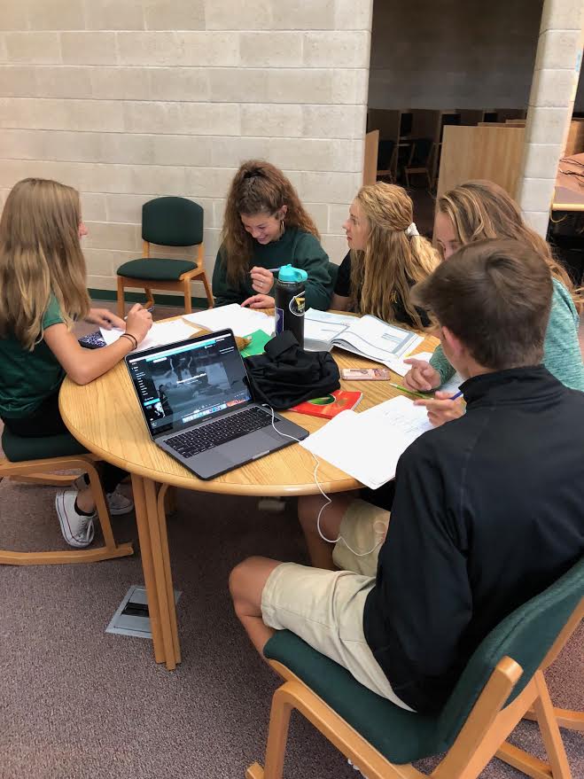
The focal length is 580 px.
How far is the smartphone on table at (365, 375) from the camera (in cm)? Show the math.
Endpoints: (340, 374), (390, 374)
Real size ≈ 14.3 cm
Apparent size = 390 - 340 = 50 px
Distance from the camera = focal length · real size / apparent size = 580 · 14.3 / 50 = 165.9 cm
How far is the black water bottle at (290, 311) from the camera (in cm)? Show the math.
Endpoints: (303, 270), (299, 345)
Real size ≈ 21.9 cm
Apparent size = √((303 - 299)² + (345 - 270)²) = 75 px
Distance from the camera = focal length · real size / apparent size = 580 · 21.9 / 75 = 169.4 cm
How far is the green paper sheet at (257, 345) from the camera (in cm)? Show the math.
Endpoints: (260, 329), (245, 358)
Real size ≈ 10.5 cm
Apparent size = √((260 - 245)² + (358 - 329)²) = 33 px
Distance from the camera = focal length · real size / apparent size = 580 · 10.5 / 33 = 184.5 cm
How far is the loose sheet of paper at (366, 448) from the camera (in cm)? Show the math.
Endpoints: (404, 395), (344, 473)
Real size ≈ 22.8 cm
Apparent size = √((404 - 344)² + (473 - 395)²) = 98 px
Distance from the camera = focal length · real size / apparent size = 580 · 22.8 / 98 = 134.9 cm
